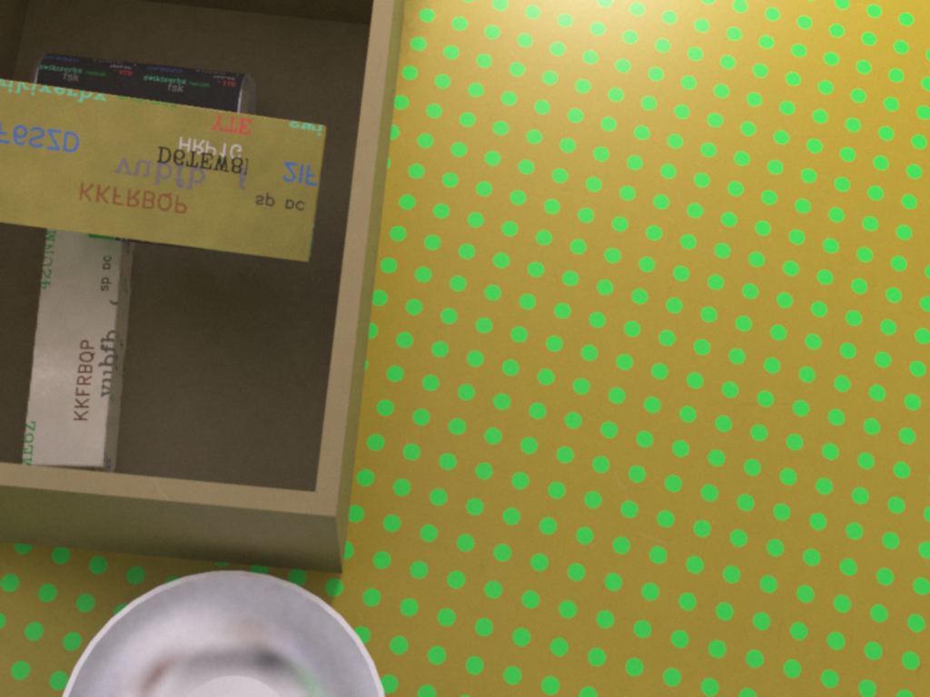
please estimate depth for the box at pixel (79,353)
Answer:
Approx. 32.7 inches.
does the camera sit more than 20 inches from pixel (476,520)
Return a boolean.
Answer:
True
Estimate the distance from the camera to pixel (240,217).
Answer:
Approx. 29.5 inches.
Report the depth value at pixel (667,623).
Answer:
Approx. 33.3 inches.
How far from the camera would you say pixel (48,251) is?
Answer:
Approx. 33.4 inches.
